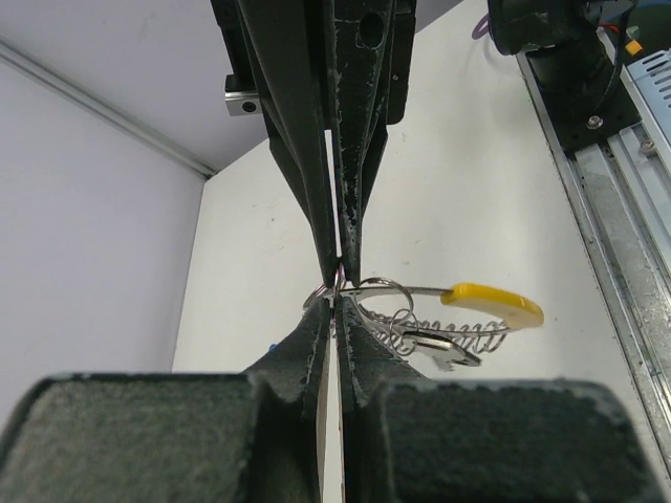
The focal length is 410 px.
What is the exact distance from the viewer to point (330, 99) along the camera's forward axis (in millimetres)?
127

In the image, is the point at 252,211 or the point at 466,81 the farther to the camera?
the point at 252,211

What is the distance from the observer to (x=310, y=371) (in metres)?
0.08

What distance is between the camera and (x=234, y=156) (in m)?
1.00

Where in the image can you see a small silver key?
[445,352]

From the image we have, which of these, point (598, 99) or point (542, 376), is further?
point (598, 99)

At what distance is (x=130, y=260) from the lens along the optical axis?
0.80m

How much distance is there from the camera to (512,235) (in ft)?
1.40

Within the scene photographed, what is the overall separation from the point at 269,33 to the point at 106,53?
81.3cm

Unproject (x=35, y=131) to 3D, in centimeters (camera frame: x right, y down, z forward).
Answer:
(-54.4, -22.5, 73.5)

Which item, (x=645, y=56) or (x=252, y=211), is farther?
(x=252, y=211)

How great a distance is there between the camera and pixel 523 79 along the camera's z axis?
493 millimetres

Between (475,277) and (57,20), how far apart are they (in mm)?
798

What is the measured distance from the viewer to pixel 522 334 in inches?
15.10

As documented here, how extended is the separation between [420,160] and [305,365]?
50.6 centimetres

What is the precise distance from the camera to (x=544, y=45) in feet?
1.23

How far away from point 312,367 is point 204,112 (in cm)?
90.1

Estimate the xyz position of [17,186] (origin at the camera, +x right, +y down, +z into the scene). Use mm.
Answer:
(-536, -117, 683)
